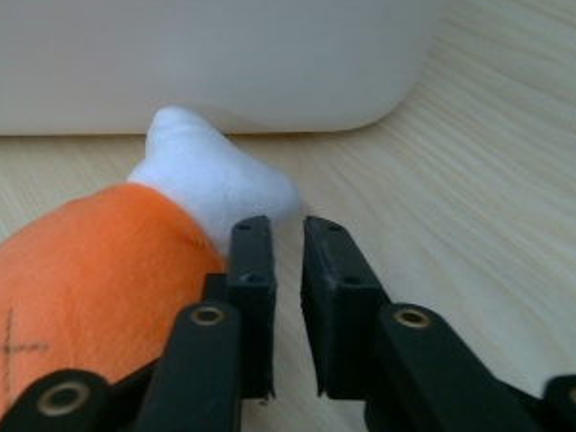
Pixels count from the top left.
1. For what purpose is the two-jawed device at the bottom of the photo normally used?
It is normally used to grasp and hold objects.
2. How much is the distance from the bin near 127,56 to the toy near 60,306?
8.4 centimetres
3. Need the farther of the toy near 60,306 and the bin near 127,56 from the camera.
the bin
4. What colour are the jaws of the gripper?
Black.
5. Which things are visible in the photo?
A gripper, a plush object, a smooth rounded object and a wood-grain surface.
